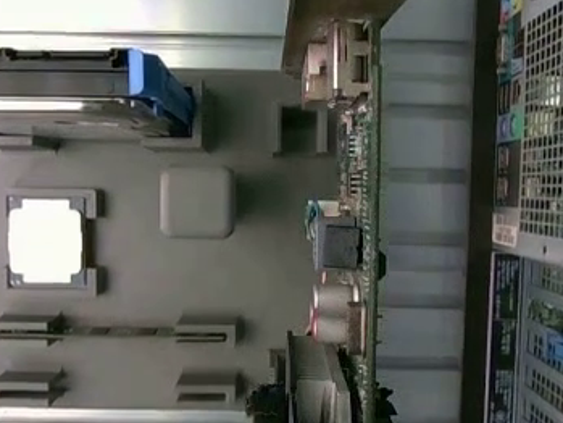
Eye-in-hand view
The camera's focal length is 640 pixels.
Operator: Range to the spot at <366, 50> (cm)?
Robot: I'd estimate 12.0 cm.
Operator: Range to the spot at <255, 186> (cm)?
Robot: I'd estimate 39.3 cm.
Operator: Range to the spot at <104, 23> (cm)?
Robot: I'd estimate 39.5 cm.
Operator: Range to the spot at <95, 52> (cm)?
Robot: I'd estimate 24.3 cm.
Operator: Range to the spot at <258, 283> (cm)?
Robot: I'd estimate 39.5 cm.
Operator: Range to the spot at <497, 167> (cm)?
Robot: I'd estimate 37.7 cm.
